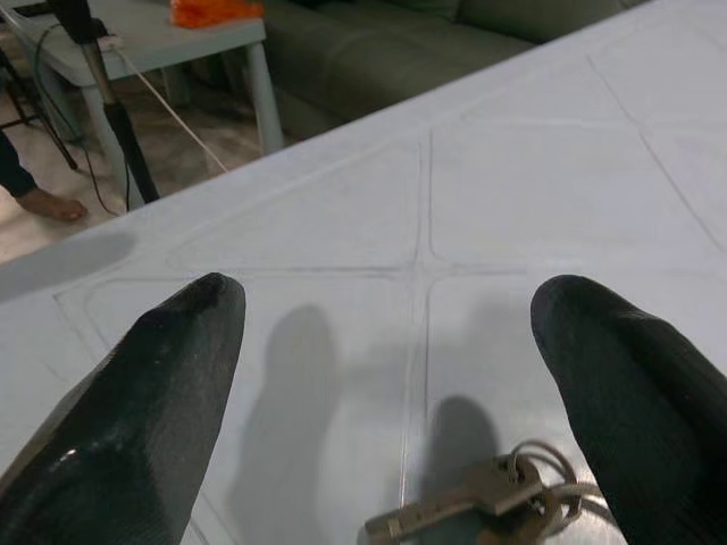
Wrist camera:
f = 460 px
> Pixel 493,168 is how far from the camera?
a) 0.210 m
b) 0.099 m
c) 0.446 m
d) 0.947 m
a) 0.210 m
> Given pixel 448,416 and pixel 560,141, return the one farther from the camera.
a) pixel 448,416
b) pixel 560,141
b) pixel 560,141
> Looking at this photo, is pixel 545,493 or pixel 651,115 farther from where the picture was taken?
a) pixel 651,115
b) pixel 545,493
a) pixel 651,115
> distance camera pixel 34,372
a) 0.061 m
b) 0.254 m
c) 0.125 m
c) 0.125 m
